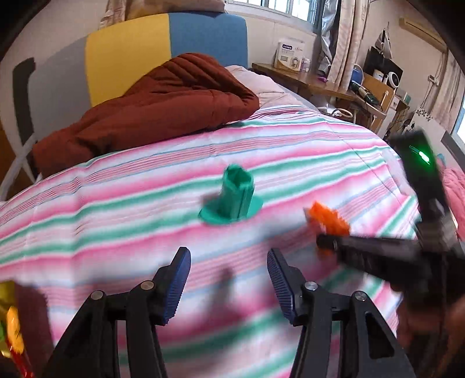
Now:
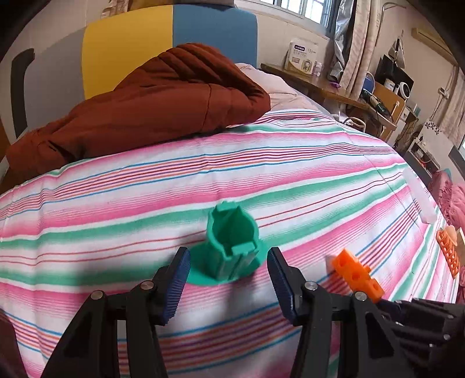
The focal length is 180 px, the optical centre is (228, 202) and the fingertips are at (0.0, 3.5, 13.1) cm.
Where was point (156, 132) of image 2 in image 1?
[173, 129]
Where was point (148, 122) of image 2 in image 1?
[167, 121]
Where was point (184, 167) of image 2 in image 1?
[199, 153]
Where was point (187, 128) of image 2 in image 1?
[197, 125]
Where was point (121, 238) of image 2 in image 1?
[156, 202]
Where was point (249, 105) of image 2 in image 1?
[243, 105]
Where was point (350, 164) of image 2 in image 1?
[329, 147]
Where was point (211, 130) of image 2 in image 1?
[215, 126]
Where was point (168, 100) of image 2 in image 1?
[182, 105]
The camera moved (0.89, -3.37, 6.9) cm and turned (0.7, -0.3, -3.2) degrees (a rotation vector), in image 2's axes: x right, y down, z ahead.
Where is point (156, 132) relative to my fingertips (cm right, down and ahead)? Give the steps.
Match in image 1: (173, 129)
Lens distortion: too large to triangulate
Depth ≈ 19.9 cm
Right of the camera ≈ -9.1 cm
Down from the camera ≈ -8.8 cm
From the fingertips = (right, down, depth) - fingertips = (-9.1, -8.8, 19.9) - (0.0, 3.5, 13.1) = (-9.1, -12.3, 6.8) cm
Between the fingers? no
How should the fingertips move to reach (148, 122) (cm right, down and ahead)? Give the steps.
Match in image 1: (167, 121)
Lens distortion: too large to triangulate
Depth ≈ 18.8 cm
Right of the camera ≈ -9.8 cm
Down from the camera ≈ -9.8 cm
From the fingertips = (right, down, depth) - fingertips = (-9.8, -9.8, 18.8) - (0.0, 3.5, 13.1) = (-9.8, -13.3, 5.7) cm
Between the fingers? no
